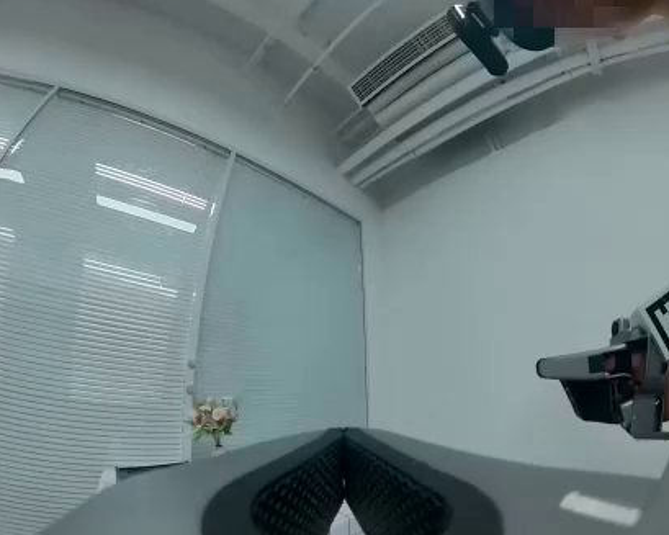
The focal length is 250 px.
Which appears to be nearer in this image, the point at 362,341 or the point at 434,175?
the point at 362,341

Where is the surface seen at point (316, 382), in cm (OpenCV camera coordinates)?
(-10.4, 62.4, 125.1)

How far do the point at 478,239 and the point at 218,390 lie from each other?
1.781 meters

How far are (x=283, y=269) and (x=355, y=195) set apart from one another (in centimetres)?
109.4

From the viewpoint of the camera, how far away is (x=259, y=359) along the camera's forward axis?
1.099 metres

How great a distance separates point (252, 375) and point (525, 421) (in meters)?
1.425

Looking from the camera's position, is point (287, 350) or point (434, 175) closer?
point (287, 350)

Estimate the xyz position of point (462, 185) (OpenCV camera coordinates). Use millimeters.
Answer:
(1004, -684, 1835)

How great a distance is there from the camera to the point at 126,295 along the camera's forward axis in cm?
82.1

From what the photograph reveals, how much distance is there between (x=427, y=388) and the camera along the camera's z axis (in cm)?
138.0

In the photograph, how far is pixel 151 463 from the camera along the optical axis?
0.626 meters

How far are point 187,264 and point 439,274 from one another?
1544 mm

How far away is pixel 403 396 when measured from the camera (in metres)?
1.468

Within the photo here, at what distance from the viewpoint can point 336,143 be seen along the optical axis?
88.13 inches

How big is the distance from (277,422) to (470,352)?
116.5 centimetres

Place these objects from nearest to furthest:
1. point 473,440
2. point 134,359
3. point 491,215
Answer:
point 134,359
point 473,440
point 491,215

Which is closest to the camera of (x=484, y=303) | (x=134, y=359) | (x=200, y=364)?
(x=134, y=359)

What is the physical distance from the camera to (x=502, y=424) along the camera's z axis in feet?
3.231

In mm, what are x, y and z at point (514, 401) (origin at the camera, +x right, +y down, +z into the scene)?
(970, 688, 1001)

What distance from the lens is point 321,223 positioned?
1737 millimetres

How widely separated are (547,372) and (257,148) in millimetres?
1787

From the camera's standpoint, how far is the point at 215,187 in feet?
4.172
